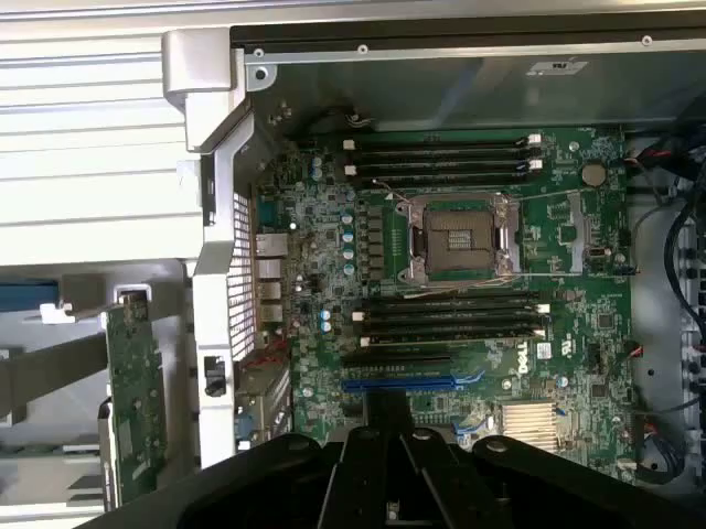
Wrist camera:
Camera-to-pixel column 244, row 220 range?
0.304 metres
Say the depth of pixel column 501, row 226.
0.351 metres
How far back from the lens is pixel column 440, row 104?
0.301 metres
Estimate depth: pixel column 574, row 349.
0.356 metres
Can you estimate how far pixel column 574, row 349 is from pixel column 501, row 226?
0.119 metres
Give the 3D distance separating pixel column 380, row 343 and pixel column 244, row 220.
0.142 metres
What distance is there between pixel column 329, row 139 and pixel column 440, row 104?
0.096 metres
